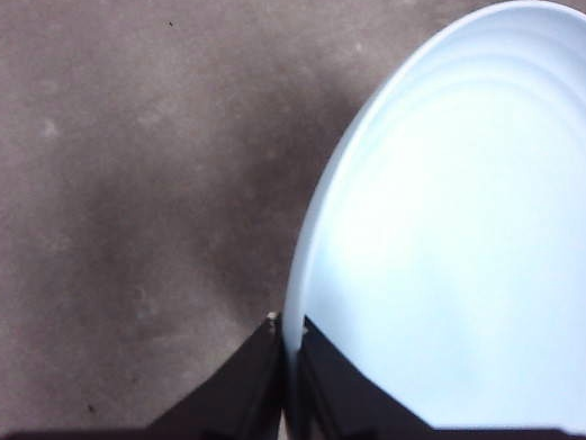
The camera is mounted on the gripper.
Input: I need to know which of point [330, 375] and the plate located at [470, 250] is farther from the camera.
Output: the plate located at [470, 250]
Input: Say the depth of point [78, 210].
Output: ~36.1 cm
Input: How far is point [153, 244] away from the plate located at [470, 250]?
Output: ~24.2 cm
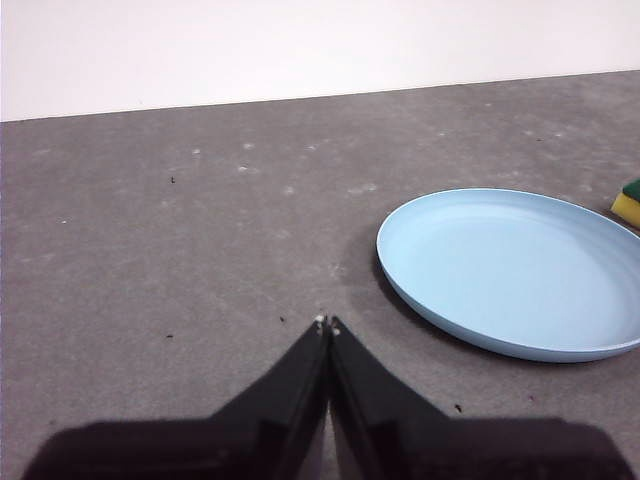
Input: I need to know which of point [598, 152] and the bare grey table located at [181, 251] is farther from the camera.
Output: point [598, 152]
Input: Say the depth of point [311, 122].
Output: ~66.7 cm
Input: How far is the light-blue plate located at [515, 271] away from point [288, 87]?
Output: ~54.0 cm
